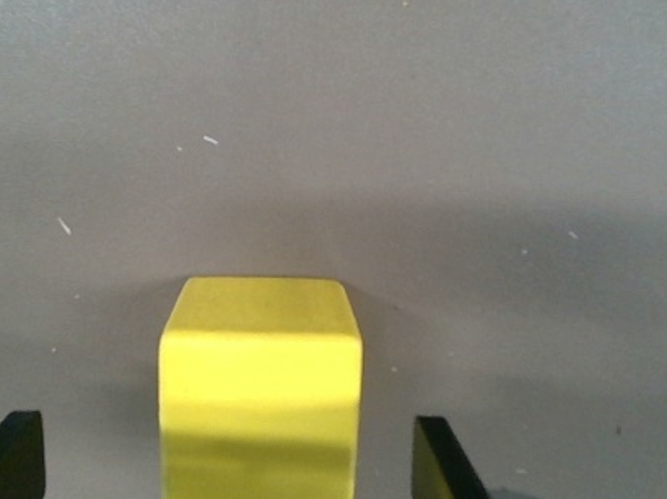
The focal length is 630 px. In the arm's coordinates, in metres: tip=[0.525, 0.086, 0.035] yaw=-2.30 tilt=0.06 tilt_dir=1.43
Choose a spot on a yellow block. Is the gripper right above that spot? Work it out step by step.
Yellow block: pixel (259, 353)
Spot straight below the gripper: (234, 431)
Offset right in the image ≈ 0.007 m
Offset up in the image ≈ 0.024 m
Image right, in the arm's axes = (cos(yaw), sin(yaw)) = (cos(-2.30), sin(-2.30)) = (-0.666, -0.746)
Image up, in the arm's axes = (-sin(yaw), cos(yaw)) = (0.746, -0.666)
Move = offset right × image right + offset up × image up = 0.007 × (-0.666, -0.746) + 0.024 × (0.746, -0.666) = (0.013, -0.021) m
Target = tip + move = (0.525, 0.086) + (0.013, -0.021) = (0.538, 0.065) m
Distance to move = √(0.013² + (-0.021)²) = 0.025 m
Lined up (within 0.02 m)? 0.025 ≥ 0.02, so no
